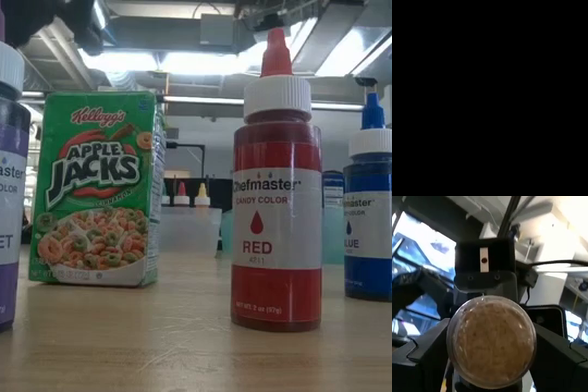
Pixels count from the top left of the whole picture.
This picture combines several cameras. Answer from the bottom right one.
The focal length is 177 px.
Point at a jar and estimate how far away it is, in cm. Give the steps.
Location: (491, 337)
Opposite edges: (447, 348), (536, 337)
Apparent size = √((536 - 447)² + (348 - 337)²) = 90 px
Actual size ≈ 4.1 cm
Distance from the camera = focal length · actual size / apparent size = 177 · 4.1 / 90 = 8.1 cm
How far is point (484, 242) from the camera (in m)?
0.18
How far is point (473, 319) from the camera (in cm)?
7.9
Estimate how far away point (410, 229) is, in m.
3.07
